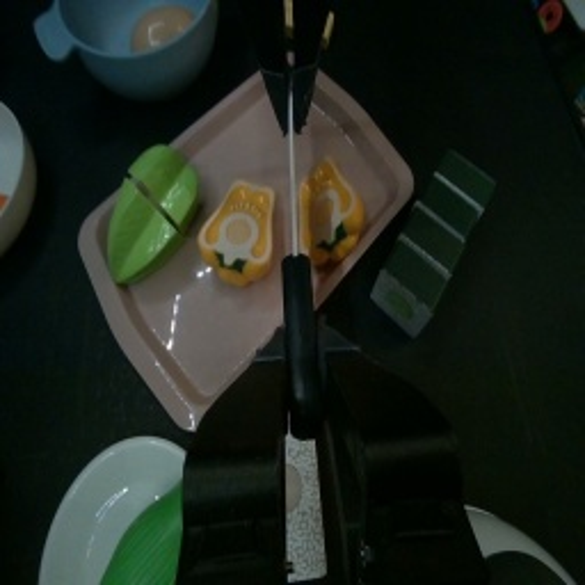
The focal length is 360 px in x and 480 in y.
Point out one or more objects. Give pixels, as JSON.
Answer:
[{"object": "pink tray", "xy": [231, 343]}, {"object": "bowl", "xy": [135, 35]}, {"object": "green plate", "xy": [151, 547]}, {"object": "knife", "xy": [293, 229]}]

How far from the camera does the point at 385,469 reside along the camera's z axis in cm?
7.1

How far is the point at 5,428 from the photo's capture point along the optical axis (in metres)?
0.244

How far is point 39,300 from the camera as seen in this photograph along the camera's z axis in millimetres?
268

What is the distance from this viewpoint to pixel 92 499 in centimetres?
20.8

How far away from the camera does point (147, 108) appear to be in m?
0.315

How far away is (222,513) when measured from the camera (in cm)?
6.9

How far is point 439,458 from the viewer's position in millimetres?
72

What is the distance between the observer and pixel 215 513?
6.9 cm
